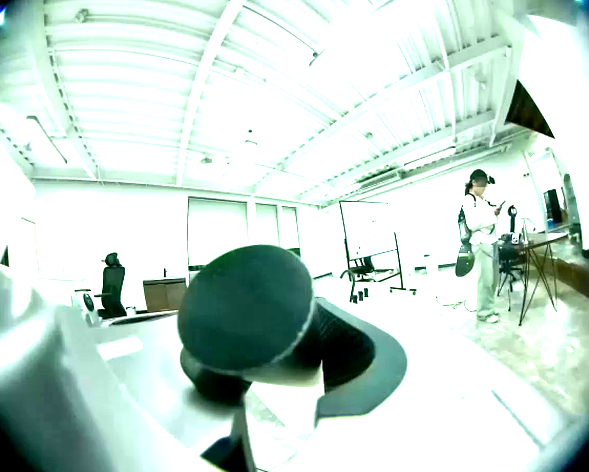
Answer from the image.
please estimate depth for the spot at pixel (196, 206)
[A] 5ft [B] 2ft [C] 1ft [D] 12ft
D
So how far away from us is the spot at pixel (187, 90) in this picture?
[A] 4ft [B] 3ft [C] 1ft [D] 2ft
A
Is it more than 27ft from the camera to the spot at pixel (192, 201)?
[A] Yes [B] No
B
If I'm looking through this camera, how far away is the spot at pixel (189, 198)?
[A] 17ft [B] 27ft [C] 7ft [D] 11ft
D
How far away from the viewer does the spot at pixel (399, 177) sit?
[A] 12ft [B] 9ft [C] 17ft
A
